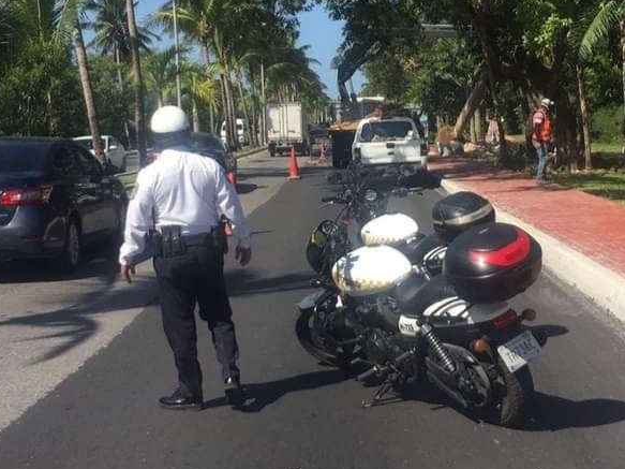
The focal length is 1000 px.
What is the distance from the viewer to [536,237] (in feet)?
41.7

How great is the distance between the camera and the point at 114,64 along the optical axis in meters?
61.1

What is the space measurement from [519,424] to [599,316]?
3330 mm

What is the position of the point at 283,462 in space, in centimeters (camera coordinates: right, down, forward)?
(-15, 120, 534)

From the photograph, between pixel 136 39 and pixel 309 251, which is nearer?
pixel 309 251

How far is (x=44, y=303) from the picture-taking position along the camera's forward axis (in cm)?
1011

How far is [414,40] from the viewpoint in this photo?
118 feet

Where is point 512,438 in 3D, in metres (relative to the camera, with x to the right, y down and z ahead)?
(1.12, 1.14, 5.57)

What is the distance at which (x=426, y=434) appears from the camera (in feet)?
18.8

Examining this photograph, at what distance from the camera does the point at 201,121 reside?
255ft

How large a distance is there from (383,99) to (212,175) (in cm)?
6223

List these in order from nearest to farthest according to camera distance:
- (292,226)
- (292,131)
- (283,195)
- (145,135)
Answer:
(292,226)
(283,195)
(145,135)
(292,131)

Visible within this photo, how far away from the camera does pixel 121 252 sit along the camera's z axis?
20.3ft

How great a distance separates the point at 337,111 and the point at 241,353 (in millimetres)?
62790

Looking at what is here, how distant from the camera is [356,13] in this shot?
2799cm

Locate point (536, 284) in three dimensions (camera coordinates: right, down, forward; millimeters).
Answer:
(2360, 532, 10443)

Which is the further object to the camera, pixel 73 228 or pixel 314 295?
pixel 73 228

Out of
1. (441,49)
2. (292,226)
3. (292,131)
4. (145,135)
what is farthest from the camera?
(292,131)

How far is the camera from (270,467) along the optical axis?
526 cm

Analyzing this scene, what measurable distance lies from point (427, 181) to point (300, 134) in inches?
1925

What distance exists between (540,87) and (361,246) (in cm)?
2198

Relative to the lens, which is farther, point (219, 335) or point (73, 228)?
point (73, 228)

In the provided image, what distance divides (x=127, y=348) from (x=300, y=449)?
2.87 metres
